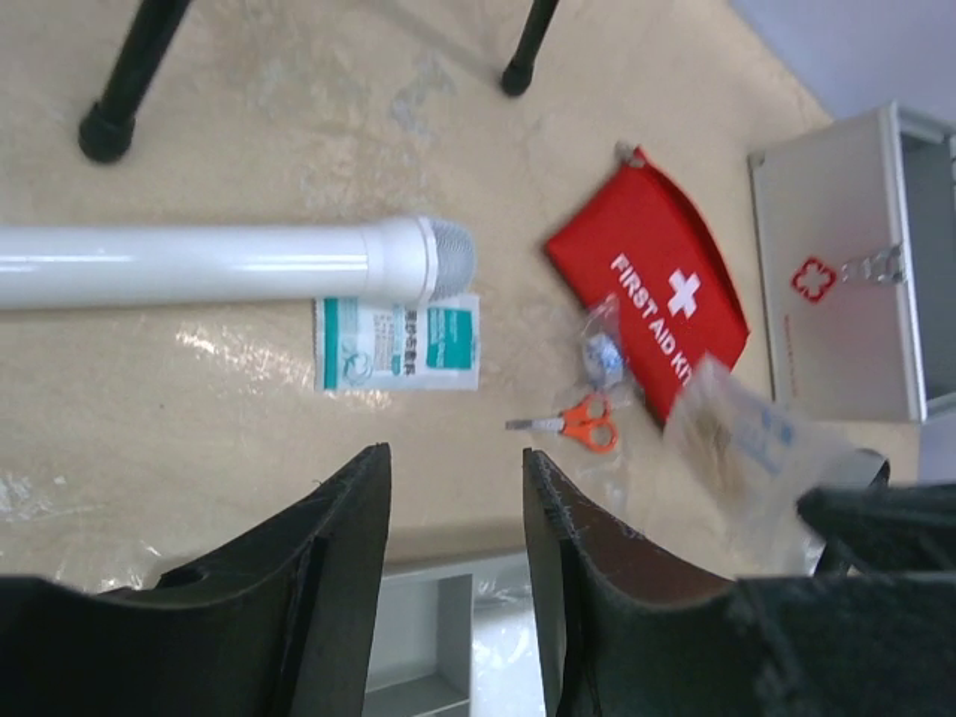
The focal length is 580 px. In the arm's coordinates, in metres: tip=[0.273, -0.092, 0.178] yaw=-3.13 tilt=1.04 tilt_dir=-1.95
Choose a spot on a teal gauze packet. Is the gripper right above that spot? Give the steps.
Teal gauze packet: pixel (374, 347)
Spot straight below the gripper: (278, 435)
Gap right in the image ≈ 0.048 m
Gap up in the image ≈ 0.046 m
Image right, in the arm's axes = (cos(yaw), sin(yaw)) = (cos(-3.13), sin(-3.13)) = (-1.000, -0.012)
Image up, in the arm's axes = (-sin(yaw), cos(yaw)) = (0.012, -1.000)
Move = gap right × image right + gap up × image up = 0.048 × (-1.000, -0.012) + 0.046 × (0.012, -1.000) = (-0.047, -0.047) m
New position = tip + move = (0.273, -0.092) + (-0.047, -0.047) = (0.226, -0.139) m
Length of the move = √((-0.047)² + (-0.047)²) = 0.066 m
Lined up (within 0.02 m)? 0.066 ≥ 0.02, so no
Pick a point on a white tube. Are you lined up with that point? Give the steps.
White tube: pixel (57, 268)
Spot straight below the gripper: (278, 435)
Gap right in the image ≈ -0.091 m
Gap up in the image ≈ 0.065 m
Image right, in the arm's axes = (cos(yaw), sin(yaw)) = (cos(-3.13), sin(-3.13)) = (-1.000, -0.012)
Image up, in the arm's axes = (-sin(yaw), cos(yaw)) = (0.012, -1.000)
Move = gap right × image right + gap up × image up = -0.091 × (-1.000, -0.012) + 0.065 × (0.012, -1.000) = (0.092, -0.064) m
New position = tip + move = (0.273, -0.092) + (0.092, -0.064) = (0.365, -0.156) m
Length of the move = √(0.092² + (-0.064)²) = 0.112 m
Lined up (within 0.02 m)? 0.112 ≥ 0.02, so no
